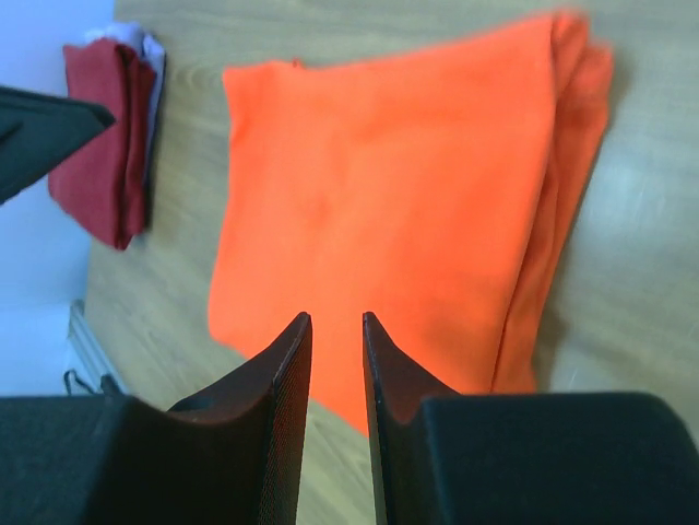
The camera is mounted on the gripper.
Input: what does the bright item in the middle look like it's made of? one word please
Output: fabric
Input: Let me know the depth of the crimson shirt @ (96, 184). I need it in metres.
Output: 0.476
Input: I'm wondering how far the spot at (131, 188) is from the orange shirt @ (403, 187). I need it in metres.
Output: 0.373
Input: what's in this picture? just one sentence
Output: dark gripper fingers reach over a folded orange cloth on a wood-look surface, with a maroon and a pale bluish folded cloth off to the upper left.
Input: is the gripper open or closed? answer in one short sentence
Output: it's slightly open, with a narrow gap between the fingertips.
